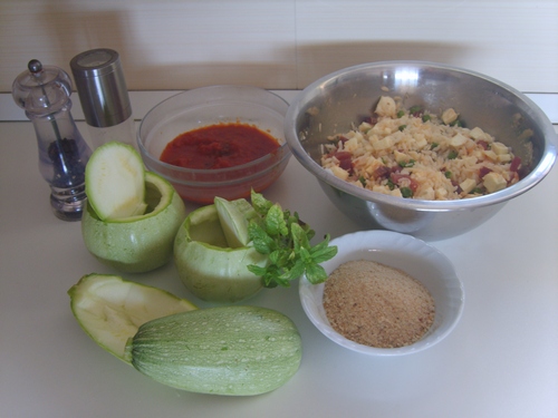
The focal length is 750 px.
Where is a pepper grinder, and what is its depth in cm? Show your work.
Pixel: (55, 136)
Edge pixels: (36, 59), (77, 220)
Span in the image = sqrt((77 - 36)**2 + (220 - 59)**2) = 166 px
Actual span ~ 15.9 cm
Depth = focal length * actual span / span in the image = 750 * 15.9 / 166 = 71.8 cm
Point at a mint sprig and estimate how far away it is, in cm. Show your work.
Pixel: (286, 245)
Edge pixels: (251, 194), (316, 283)
Span in the image = sqrt((316 - 251)**2 + (283 - 194)**2) = 110 px
Actual span ~ 9.1 cm
Depth = focal length * actual span / span in the image = 750 * 9.1 / 110 = 62.0 cm
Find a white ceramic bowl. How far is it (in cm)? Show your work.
Pixel: (403, 261)
Edge pixels: (300, 279), (462, 288)
Span in the image = sqrt((462 - 300)**2 + (288 - 279)**2) = 162 px
Actual span ~ 14.4 cm
Depth = focal length * actual span / span in the image = 750 * 14.4 / 162 = 66.7 cm
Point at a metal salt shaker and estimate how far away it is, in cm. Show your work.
Pixel: (104, 96)
Edge pixels: (90, 50), (117, 141)
Span in the image = sqrt((117 - 90)**2 + (141 - 50)**2) = 95 px
Actual span ~ 9.0 cm
Depth = focal length * actual span / span in the image = 750 * 9.0 / 95 = 71.1 cm
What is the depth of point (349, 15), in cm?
80.1
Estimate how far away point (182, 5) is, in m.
0.802
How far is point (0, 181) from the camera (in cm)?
81.2
